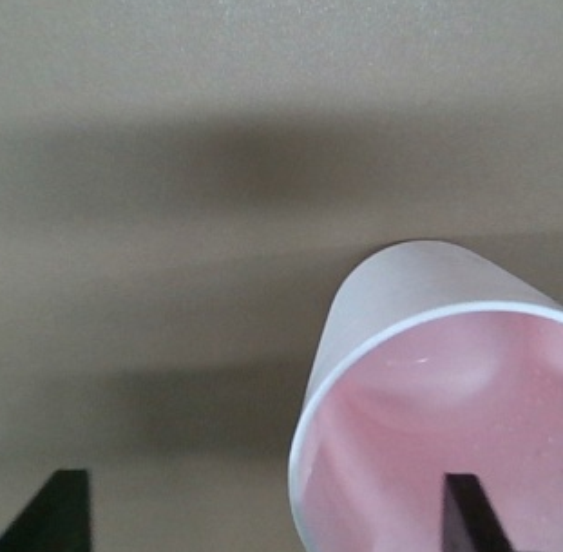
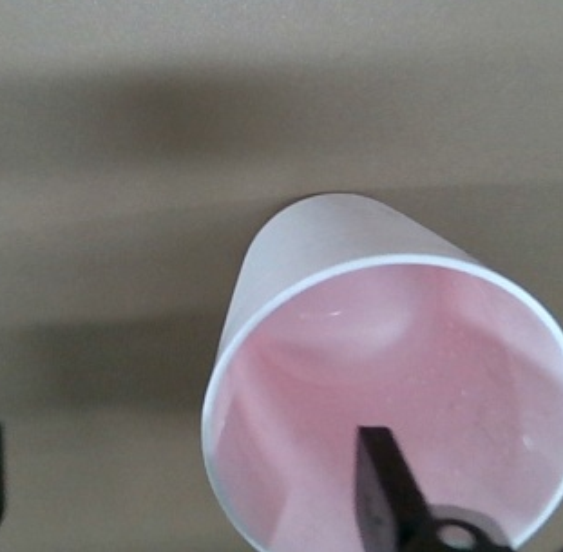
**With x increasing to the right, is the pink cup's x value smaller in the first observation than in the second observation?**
no

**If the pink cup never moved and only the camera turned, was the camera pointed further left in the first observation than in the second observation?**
yes

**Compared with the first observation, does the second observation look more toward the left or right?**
right

